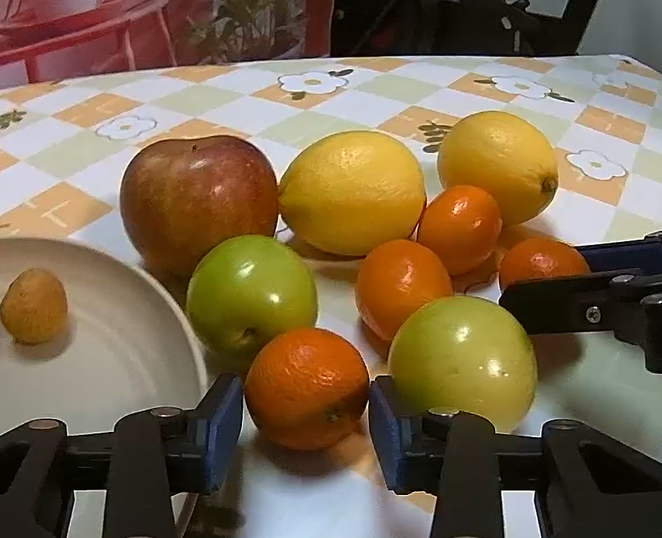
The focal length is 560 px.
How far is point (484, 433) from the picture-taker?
99 millimetres

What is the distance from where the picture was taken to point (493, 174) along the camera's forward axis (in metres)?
0.245

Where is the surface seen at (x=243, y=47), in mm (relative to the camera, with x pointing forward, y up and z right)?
(1140, 486, -187)

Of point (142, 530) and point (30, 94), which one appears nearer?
point (142, 530)

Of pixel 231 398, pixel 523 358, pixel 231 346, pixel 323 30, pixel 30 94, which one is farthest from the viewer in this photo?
pixel 323 30

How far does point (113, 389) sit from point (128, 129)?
238 millimetres

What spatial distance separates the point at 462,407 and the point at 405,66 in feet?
1.326

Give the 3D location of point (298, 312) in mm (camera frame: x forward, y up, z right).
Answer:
(183, -14, -11)

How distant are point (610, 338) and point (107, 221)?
0.250 metres

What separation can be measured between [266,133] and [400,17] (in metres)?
1.128

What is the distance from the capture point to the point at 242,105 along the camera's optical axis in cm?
39.8

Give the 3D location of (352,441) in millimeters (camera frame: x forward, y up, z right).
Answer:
(179, -57, 8)

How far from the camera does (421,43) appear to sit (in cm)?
133.3

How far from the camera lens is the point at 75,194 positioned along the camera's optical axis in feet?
0.968

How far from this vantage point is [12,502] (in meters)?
0.064

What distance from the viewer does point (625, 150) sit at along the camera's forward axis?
361 mm

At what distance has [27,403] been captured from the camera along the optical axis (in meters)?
0.176

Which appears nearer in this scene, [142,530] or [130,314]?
[142,530]

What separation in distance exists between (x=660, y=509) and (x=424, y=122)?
0.345m

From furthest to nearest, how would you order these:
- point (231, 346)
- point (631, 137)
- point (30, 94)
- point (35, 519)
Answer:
1. point (30, 94)
2. point (631, 137)
3. point (231, 346)
4. point (35, 519)

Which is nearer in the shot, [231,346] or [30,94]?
[231,346]

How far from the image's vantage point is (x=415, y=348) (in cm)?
15.3

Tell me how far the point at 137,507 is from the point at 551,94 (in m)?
0.469
